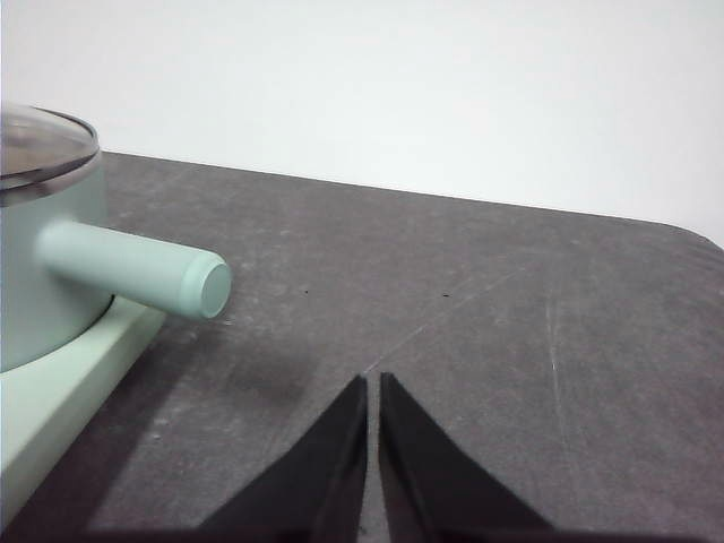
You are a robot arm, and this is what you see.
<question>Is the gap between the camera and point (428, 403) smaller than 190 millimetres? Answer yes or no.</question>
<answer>No</answer>
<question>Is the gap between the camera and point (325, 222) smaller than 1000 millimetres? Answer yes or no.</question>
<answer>Yes</answer>
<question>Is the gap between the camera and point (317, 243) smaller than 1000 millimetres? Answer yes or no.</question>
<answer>Yes</answer>
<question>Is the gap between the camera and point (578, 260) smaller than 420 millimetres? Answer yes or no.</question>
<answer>No</answer>
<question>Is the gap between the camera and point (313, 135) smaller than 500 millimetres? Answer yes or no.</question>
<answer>No</answer>
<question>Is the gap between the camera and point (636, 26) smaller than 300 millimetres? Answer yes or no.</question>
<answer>No</answer>
